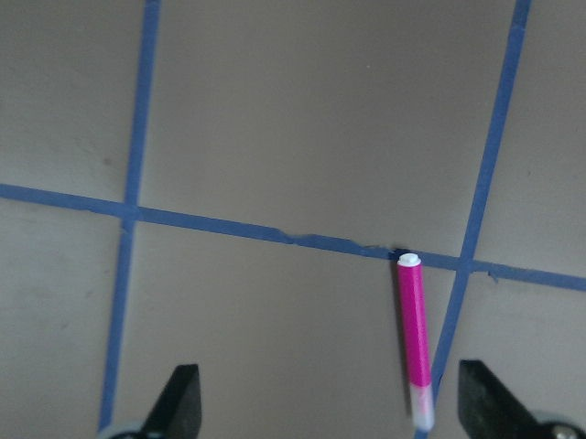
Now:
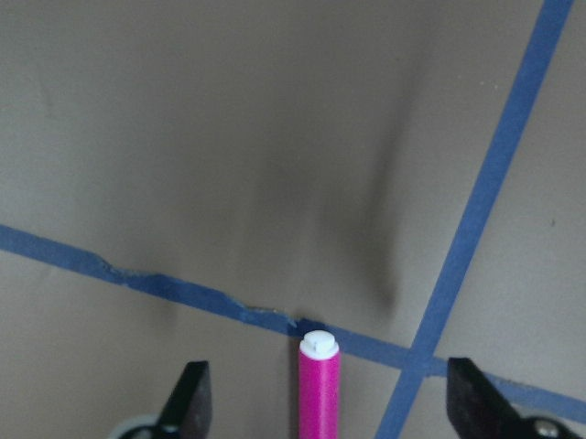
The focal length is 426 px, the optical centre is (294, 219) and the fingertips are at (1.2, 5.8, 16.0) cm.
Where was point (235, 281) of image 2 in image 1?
[356, 232]
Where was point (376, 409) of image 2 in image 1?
[445, 297]
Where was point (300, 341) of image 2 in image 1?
[397, 261]
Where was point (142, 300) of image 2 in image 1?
[305, 251]
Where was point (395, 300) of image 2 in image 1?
[447, 230]
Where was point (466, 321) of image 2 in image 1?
[489, 236]
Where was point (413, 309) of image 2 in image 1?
[458, 234]
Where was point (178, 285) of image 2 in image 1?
[324, 240]
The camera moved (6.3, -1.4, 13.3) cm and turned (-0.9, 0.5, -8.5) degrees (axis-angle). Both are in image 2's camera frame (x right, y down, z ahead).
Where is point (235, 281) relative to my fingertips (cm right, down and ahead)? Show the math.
In image 1: (356, 232)
Lens distortion: small
With the camera's turn undone = (356, 232) rotated by (0.9, -0.5, 8.5) degrees = (350, 234)
Parallax in x = 350 - 235 = 115 px
Pixels from centre = 350 - 294 = 56 px
Depth = (focal length · move right - pixels from centre · move ahead) / parallax = (426 · 6.3 - 56 · 13.3) / 115 = (2683.8 - 744.8) / 115 = 1939 / 115 = 16.9 cm
Right of the camera = (x - centre x) · depth / focal length = (235 - 294) · 16.9 / 426 = -2.3 cm
Down from the camera = (y - centre y) · depth / focal length = (281 - 219) · 16.9 / 426 = 2.5 cm
From the fingertips = (right, down, depth) - fingertips = (-2.3, 2.5, 16.9) - (1.2, 5.8, 16.0) = (-3.5, -3.3, 0.9) cm
If I closed now, would that point be between the fingertips? no
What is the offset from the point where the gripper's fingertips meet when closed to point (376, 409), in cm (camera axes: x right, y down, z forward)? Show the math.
In image 1: (445, 297)
Lens distortion: small
With the camera's turn undone = (445, 297) rotated by (0.9, -0.5, 8.5) degrees = (428, 311)
Parallax in y = 311 - 409 = -98 px
Pixels from centre = 311 - 219 = 92 px
Depth = (focal length · move down - pixels from centre · move ahead) / parallax = (426 · (-1.4) - 92 · 13.3) / (-98) = (-596.4 - 1223.6) / (-98) = -1820 / (-98) = 18.6 cm
Right of the camera = (x - centre x) · depth / focal length = (376 - 294) · 18.6 / 426 = 3.6 cm
Down from the camera = (y - centre y) · depth / focal length = (409 - 219) · 18.6 / 426 = 8.3 cm
From the fingertips = (right, down, depth) - fingertips = (3.6, 8.3, 18.6) - (1.2, 5.8, 16.0) = (2.4, 2.5, 2.6) cm
If I closed now, would that point be between the fingertips? no
